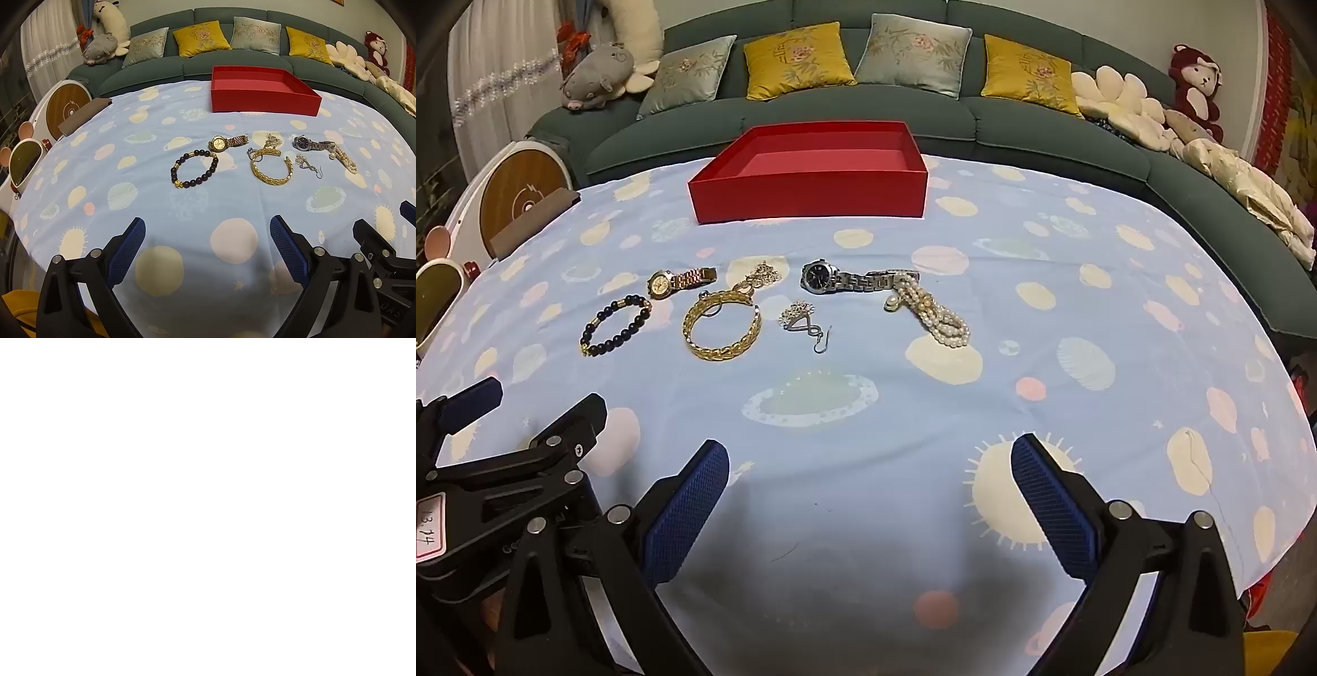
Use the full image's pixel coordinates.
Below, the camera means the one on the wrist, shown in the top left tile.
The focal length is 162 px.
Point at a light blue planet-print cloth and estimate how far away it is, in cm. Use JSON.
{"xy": [130, 161], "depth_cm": 23.6}
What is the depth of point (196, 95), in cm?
38.1
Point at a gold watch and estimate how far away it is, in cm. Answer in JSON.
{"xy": [227, 142], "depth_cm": 23.6}
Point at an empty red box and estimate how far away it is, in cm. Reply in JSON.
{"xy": [262, 102], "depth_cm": 28.4}
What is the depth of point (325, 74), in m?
0.720
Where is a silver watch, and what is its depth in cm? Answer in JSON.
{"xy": [312, 144], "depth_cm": 21.7}
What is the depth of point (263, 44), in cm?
92.1
